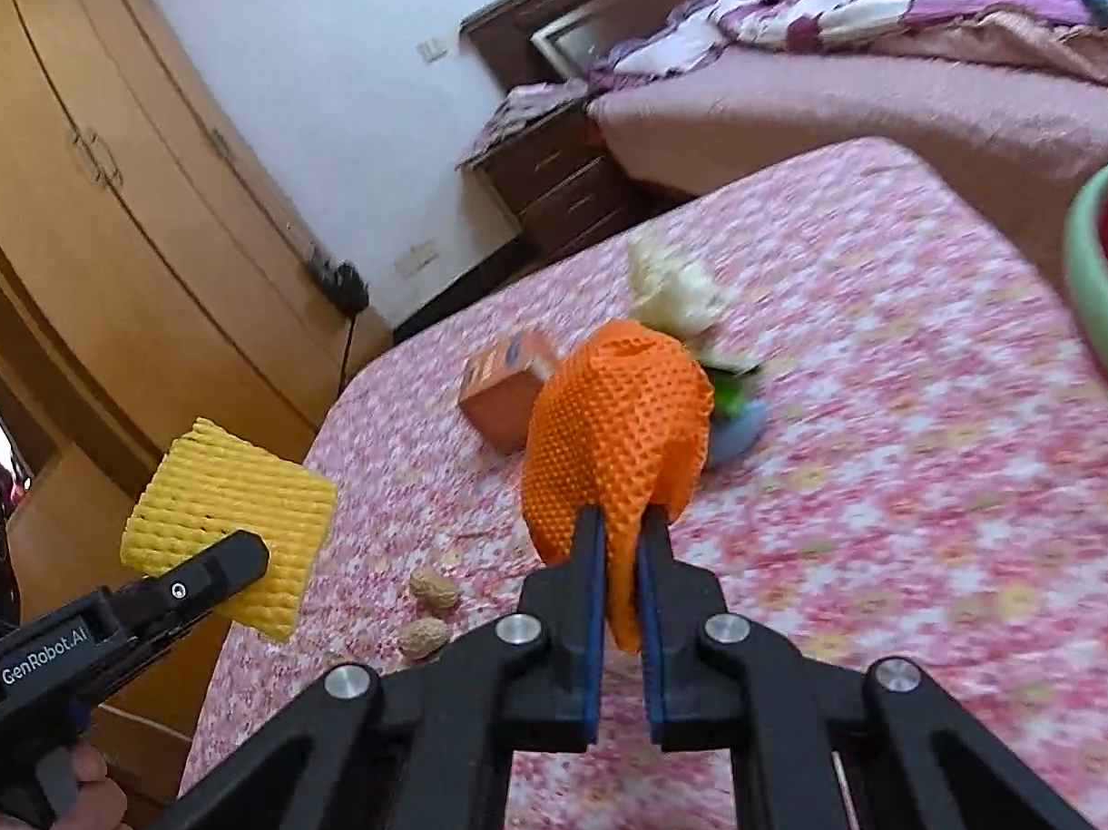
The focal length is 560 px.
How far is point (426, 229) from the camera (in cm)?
203.9
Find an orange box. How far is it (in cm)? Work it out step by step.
Position in the image: (510, 370)
Edge pixels: (482, 436), (526, 329)
Apparent span = sqrt((526 - 482)**2 + (436 - 329)**2) = 116 px
Real span ~ 6.4 cm
Depth = focal length * real span / apparent span = 560 * 6.4 / 116 = 30.9 cm
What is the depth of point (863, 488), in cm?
18.5
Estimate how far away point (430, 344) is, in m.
0.506
